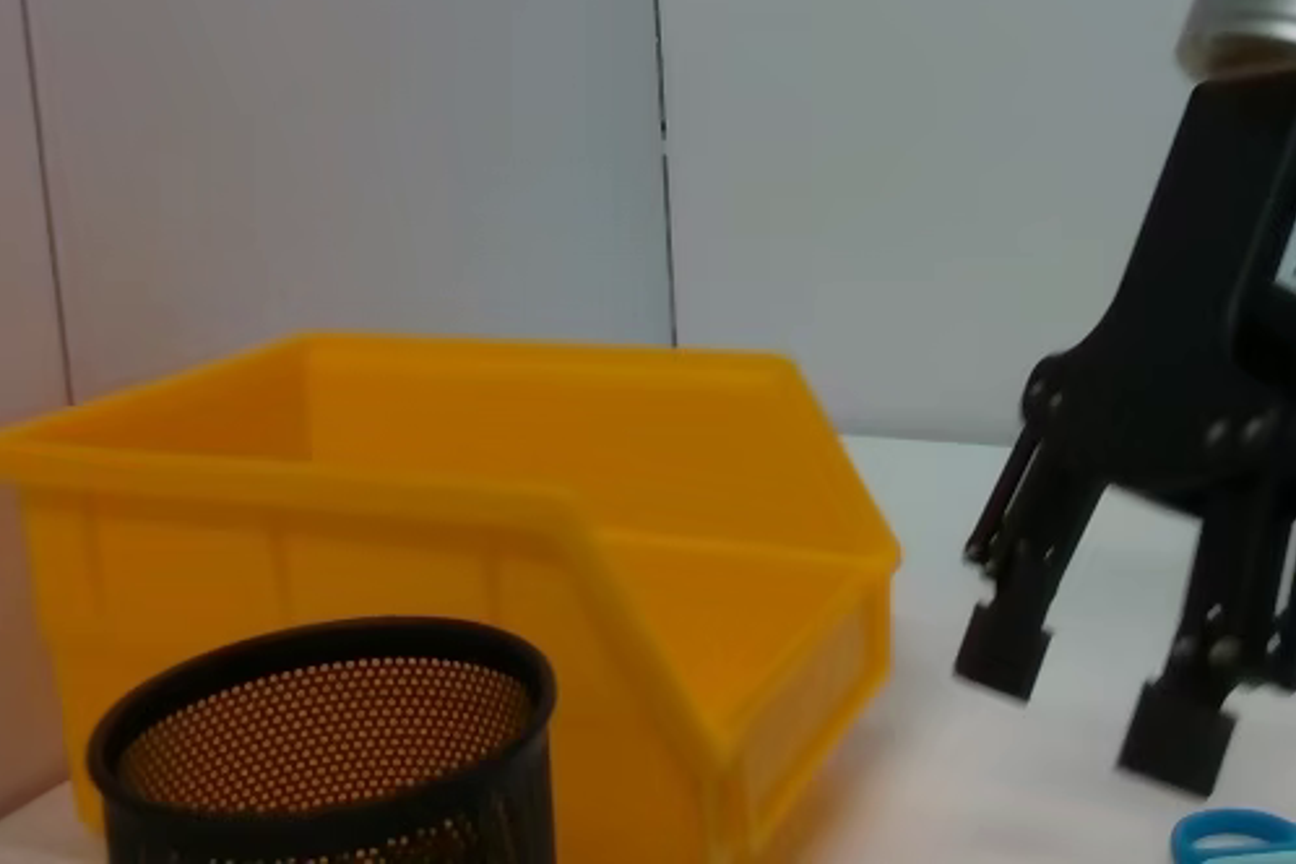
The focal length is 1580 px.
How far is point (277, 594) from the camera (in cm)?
40.3
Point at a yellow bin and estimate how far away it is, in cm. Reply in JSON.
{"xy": [646, 511], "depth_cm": 50.5}
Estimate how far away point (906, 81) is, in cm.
81.0
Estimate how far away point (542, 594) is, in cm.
37.4
